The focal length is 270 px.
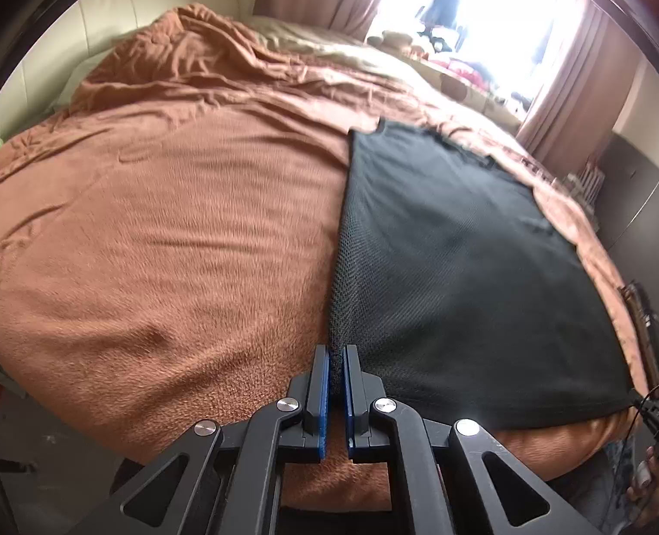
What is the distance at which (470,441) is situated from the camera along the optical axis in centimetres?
5.3

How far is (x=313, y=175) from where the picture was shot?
0.800ft

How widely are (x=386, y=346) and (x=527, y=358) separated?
0.128 metres

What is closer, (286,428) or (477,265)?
(286,428)

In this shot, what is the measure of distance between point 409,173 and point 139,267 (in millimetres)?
292

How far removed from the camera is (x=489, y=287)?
0.195 meters

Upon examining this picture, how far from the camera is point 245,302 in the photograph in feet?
0.440

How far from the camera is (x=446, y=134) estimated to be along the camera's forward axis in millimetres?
522

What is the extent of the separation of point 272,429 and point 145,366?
0.251 feet

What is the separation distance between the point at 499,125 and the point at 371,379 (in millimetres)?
1850

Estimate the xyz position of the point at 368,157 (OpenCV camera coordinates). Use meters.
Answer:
(0.045, -0.129, 0.288)

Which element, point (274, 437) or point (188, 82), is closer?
point (274, 437)

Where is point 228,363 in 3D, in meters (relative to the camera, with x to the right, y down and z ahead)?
(-0.046, 0.043, 0.108)

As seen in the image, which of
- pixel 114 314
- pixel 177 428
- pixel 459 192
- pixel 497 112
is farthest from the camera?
pixel 497 112

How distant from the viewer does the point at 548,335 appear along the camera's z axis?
0.584 ft

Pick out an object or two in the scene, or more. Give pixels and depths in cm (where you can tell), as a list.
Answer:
- brown blanket (167,225): 15.8 cm
- black mesh garment (452,260)
- cream headboard (50,48)

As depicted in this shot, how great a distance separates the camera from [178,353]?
0.104 meters

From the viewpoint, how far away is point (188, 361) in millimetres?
103
